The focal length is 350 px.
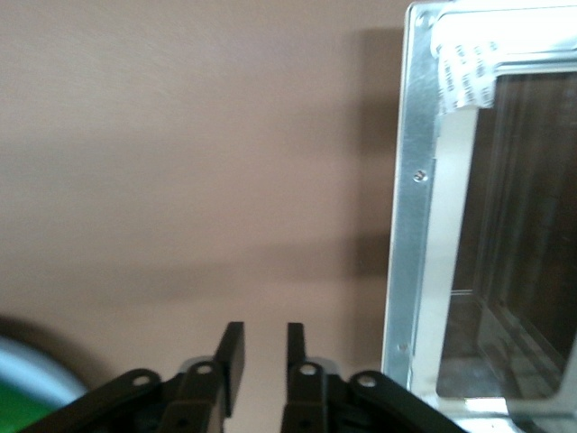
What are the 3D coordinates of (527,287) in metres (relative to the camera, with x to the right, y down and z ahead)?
(0.179, 0.053, 0.261)

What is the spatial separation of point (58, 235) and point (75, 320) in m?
0.072

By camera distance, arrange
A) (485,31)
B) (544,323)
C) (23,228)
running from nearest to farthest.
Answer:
(485,31) → (23,228) → (544,323)

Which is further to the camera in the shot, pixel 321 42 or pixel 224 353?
pixel 321 42

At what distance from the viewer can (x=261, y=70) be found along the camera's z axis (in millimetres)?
207

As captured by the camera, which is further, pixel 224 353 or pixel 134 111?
pixel 134 111

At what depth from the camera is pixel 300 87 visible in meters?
0.211

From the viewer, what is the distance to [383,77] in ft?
0.687

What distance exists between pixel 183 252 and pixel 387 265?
14.8cm

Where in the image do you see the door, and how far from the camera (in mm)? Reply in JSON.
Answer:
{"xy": [469, 225], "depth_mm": 243}

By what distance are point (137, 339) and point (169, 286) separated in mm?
59

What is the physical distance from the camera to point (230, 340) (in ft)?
0.424

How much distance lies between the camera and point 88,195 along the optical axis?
0.764ft

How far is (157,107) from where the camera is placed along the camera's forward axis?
214 millimetres

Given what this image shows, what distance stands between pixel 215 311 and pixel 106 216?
0.342 feet

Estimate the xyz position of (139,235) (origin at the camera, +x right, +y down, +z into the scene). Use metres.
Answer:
(-0.108, 0.013, 0.243)

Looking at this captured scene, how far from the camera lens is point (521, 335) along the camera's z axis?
274mm

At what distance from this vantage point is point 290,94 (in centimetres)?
21.2
